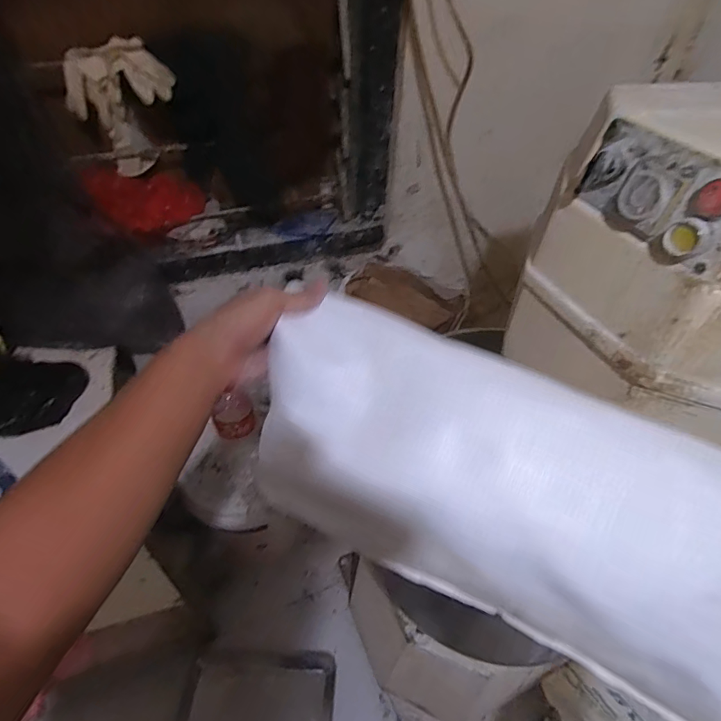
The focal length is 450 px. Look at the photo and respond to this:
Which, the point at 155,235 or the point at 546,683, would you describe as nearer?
the point at 155,235

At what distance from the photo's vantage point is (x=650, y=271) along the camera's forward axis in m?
0.395

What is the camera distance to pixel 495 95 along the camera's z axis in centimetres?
90.8

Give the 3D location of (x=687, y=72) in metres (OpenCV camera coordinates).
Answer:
(0.760, -0.669, 1.049)

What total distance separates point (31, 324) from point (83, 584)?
768mm

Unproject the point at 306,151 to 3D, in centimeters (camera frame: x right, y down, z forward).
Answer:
(-11.3, -43.7, 94.5)

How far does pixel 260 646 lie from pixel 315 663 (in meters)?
0.233

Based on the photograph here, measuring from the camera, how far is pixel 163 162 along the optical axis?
2.838 feet

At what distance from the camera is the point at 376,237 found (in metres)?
1.077

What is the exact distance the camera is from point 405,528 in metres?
0.311

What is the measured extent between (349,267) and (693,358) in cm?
75.2

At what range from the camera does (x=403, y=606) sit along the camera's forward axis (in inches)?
32.14

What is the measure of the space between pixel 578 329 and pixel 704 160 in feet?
0.588

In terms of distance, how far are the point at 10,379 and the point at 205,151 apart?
1.697 feet

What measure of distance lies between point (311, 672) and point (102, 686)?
469 mm

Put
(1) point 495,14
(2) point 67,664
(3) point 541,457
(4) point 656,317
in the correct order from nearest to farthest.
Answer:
(3) point 541,457 → (4) point 656,317 → (1) point 495,14 → (2) point 67,664

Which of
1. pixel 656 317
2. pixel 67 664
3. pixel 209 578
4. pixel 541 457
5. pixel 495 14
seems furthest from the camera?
pixel 209 578

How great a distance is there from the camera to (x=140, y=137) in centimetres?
80.5

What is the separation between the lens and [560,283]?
48.6cm

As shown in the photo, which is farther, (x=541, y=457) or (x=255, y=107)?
(x=255, y=107)

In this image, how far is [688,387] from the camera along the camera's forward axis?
1.330ft

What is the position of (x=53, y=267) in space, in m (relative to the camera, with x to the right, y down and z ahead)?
(-0.531, -0.161, 0.781)

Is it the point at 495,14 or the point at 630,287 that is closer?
the point at 630,287
